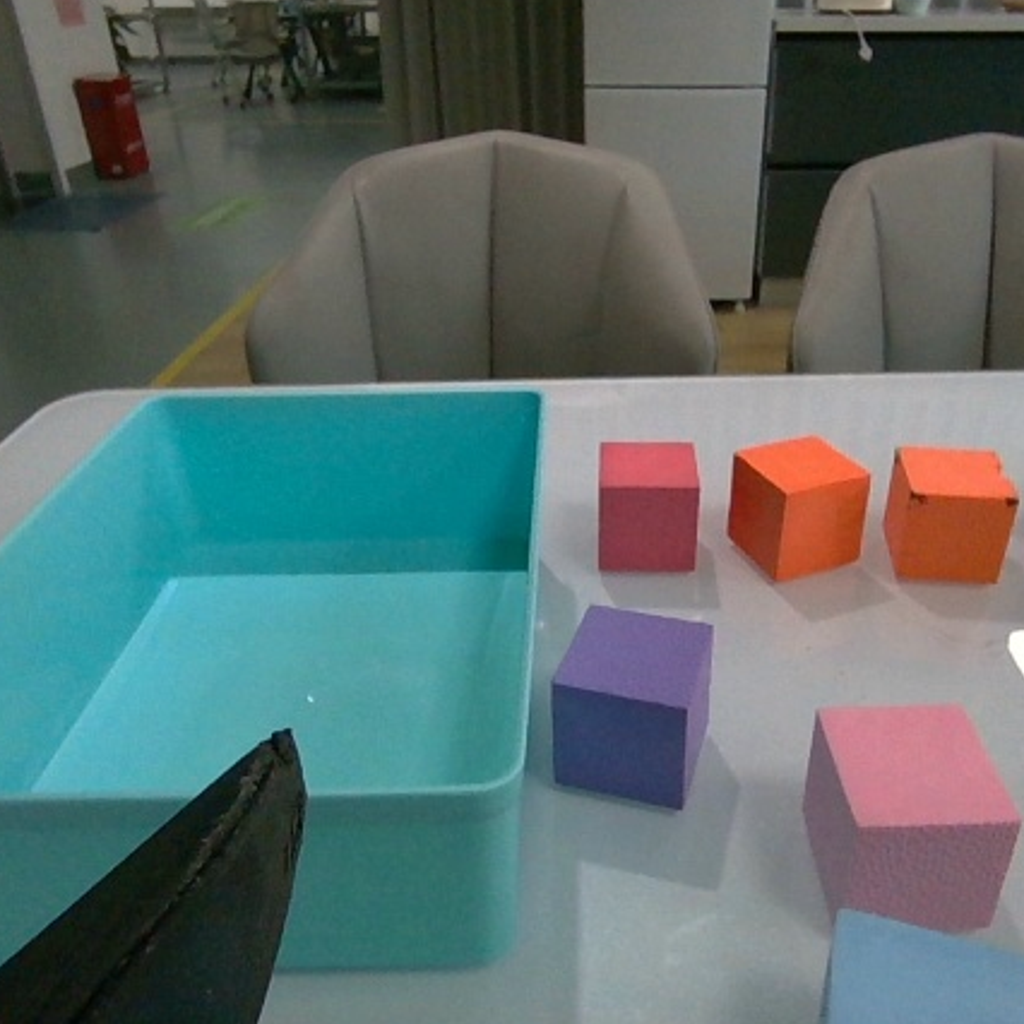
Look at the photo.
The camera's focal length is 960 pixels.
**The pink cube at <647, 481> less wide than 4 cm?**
no

